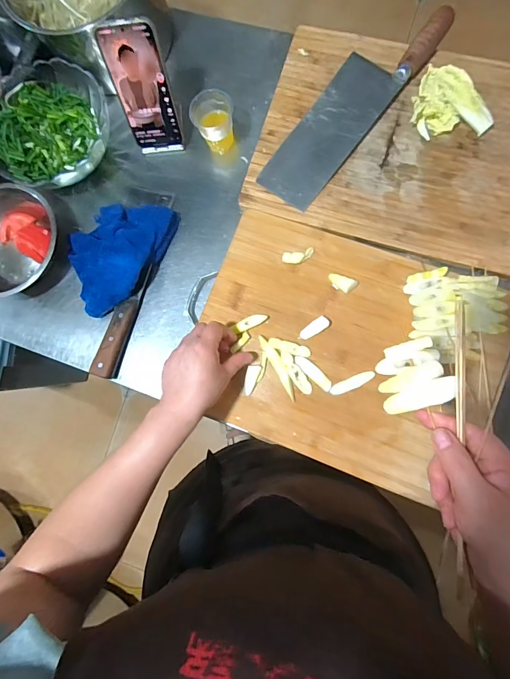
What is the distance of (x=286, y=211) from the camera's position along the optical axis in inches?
20.37

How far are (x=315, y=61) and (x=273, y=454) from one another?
24.20 inches

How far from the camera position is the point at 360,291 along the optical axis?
492 mm

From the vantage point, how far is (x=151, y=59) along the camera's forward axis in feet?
1.541

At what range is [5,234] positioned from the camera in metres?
0.574

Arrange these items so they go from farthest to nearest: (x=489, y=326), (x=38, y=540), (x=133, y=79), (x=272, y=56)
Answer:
(x=272, y=56), (x=133, y=79), (x=489, y=326), (x=38, y=540)

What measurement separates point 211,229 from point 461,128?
1.260 feet

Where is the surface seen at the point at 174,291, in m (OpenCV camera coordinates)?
(-0.122, -0.073, 0.545)

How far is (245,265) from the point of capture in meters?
0.509

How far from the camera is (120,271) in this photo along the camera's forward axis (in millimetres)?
514

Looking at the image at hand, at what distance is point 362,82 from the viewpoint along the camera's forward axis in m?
0.515

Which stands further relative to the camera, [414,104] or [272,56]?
[272,56]

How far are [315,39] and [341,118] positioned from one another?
5.65 inches

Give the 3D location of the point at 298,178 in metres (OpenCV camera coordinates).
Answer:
(0.063, -0.234, 0.524)

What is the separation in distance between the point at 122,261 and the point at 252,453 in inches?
15.09

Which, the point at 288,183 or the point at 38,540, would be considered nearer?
the point at 38,540

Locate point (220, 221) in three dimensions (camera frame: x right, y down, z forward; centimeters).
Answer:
(-5.3, -18.2, 55.5)

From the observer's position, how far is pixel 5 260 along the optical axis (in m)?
0.567

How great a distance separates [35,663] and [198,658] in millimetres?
76

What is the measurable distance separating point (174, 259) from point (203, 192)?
120 mm

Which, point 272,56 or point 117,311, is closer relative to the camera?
point 117,311

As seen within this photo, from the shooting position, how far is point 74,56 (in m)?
0.554

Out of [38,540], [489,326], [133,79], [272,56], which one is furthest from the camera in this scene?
[272,56]
